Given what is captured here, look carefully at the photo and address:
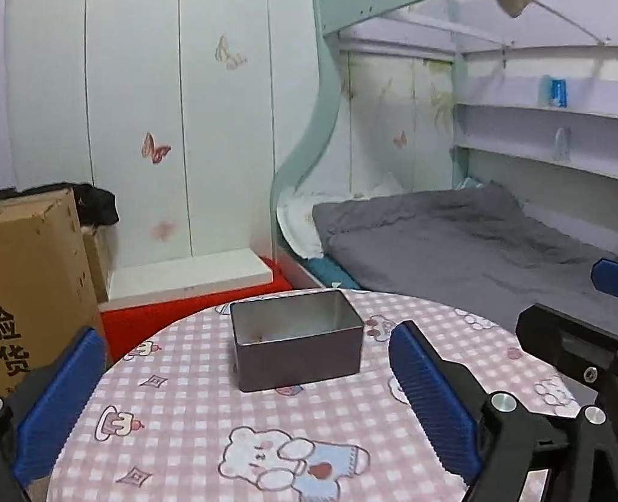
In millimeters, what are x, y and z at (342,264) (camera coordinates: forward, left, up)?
(1330, -121, -49)

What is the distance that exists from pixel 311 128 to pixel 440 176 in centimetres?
87.0

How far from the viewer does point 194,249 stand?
1592 mm

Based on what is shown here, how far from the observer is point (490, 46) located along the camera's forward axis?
5.314 ft

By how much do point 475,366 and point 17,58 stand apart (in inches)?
67.21

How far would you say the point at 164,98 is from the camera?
132.9 centimetres

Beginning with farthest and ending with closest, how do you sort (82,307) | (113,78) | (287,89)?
(287,89) > (113,78) > (82,307)

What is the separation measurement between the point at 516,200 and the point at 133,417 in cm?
194.0

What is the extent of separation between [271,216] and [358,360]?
1.331 m

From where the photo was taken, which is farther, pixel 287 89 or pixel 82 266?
pixel 287 89

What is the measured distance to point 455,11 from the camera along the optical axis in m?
1.741

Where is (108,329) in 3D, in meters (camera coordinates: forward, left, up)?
(1.165, 0.694, -0.291)

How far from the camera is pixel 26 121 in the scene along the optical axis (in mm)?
1099

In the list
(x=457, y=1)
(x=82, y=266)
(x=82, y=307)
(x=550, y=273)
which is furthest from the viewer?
(x=457, y=1)

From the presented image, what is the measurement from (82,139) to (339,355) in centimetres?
135.8

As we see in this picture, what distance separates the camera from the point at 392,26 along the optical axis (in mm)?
1610

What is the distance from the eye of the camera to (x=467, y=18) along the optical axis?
5.538ft

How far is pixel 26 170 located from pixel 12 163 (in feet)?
0.240

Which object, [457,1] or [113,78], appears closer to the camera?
[113,78]

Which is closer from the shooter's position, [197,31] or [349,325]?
[349,325]

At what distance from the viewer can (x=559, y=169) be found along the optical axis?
1464 millimetres

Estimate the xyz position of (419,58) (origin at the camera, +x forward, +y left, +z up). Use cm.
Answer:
(175.9, -62.9, 100.1)

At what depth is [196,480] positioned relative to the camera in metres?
0.272
